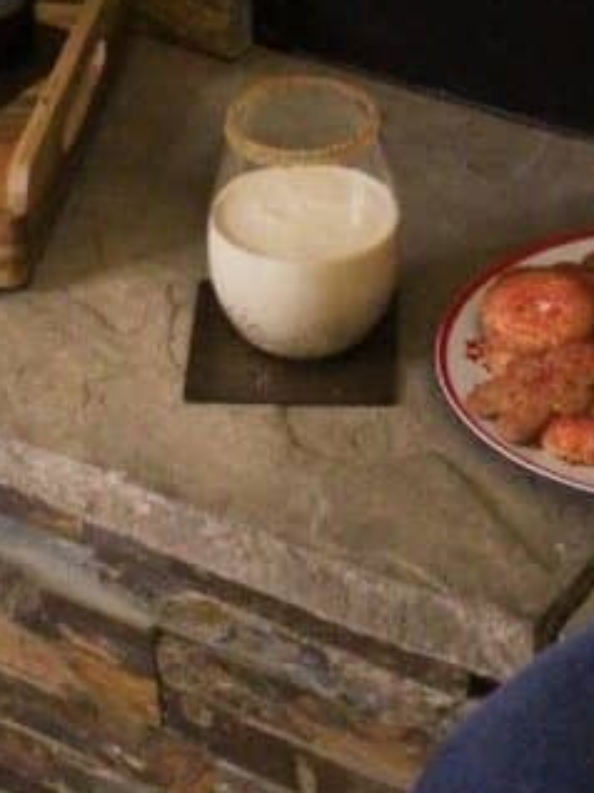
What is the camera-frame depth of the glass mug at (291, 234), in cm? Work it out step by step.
Opposite edges: (308, 72), (296, 363)
Actual span across the line of sight: about 15.1 cm
Span in the image = sqrt((308 - 296)^2 + (363 - 72)^2) = 291 px
Focal length: about 2640 px
Depth = focal length * actual span / span in the image = 2640 * 15.1 / 291 = 137.0 cm
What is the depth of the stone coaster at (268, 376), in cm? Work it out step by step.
Opposite edges: (187, 341), (399, 368)
Actual span across the line of sight: about 11.1 cm
Span in the image = sqrt((399 - 187)^2 + (368 - 341)^2) = 214 px
Depth = focal length * actual span / span in the image = 2640 * 11.1 / 214 = 136.9 cm
